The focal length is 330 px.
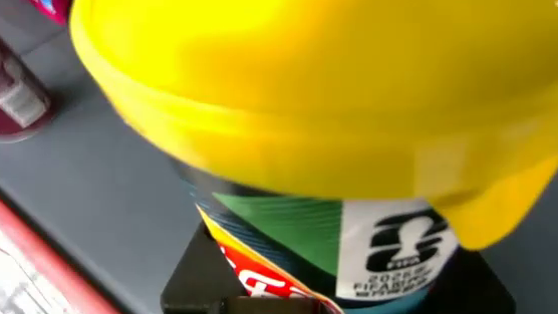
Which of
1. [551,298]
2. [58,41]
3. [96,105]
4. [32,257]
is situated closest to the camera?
[551,298]

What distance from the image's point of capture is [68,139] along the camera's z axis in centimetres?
31.3

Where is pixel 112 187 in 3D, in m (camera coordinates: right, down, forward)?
(-0.136, 0.025, 0.279)

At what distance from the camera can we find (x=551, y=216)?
0.788 ft

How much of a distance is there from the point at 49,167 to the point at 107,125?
2.30 inches

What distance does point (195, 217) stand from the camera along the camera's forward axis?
0.257m

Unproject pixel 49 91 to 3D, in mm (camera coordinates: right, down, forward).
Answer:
(-222, -63, 330)

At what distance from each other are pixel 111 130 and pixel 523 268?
1.152ft

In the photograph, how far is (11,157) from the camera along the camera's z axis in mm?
307

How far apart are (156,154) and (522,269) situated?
0.295 meters

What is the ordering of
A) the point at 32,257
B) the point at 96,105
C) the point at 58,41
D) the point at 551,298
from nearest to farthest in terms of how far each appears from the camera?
the point at 551,298 → the point at 32,257 → the point at 96,105 → the point at 58,41

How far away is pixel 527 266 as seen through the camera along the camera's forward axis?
8.73 inches

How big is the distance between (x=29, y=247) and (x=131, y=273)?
9.7cm

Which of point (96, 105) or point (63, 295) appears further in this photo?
point (96, 105)

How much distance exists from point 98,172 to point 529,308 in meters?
0.336

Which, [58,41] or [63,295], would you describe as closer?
[63,295]

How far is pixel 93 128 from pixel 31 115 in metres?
0.052

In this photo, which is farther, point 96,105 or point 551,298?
point 96,105

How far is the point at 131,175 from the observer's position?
28.5 centimetres

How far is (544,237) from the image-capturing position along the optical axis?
0.232 m

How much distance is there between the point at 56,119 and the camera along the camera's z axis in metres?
0.328

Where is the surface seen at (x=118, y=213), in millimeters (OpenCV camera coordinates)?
(-124, 44, 264)

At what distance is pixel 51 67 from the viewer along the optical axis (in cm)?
37.7
